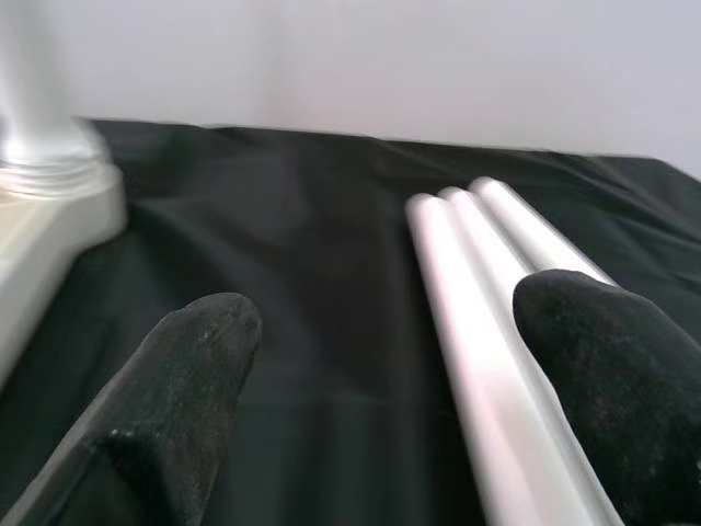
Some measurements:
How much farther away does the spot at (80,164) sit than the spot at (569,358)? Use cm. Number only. 17.9
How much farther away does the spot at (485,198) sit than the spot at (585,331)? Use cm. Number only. 29.9
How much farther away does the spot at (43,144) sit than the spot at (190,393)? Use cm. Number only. 17.8
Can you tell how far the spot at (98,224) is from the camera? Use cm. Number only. 27.7
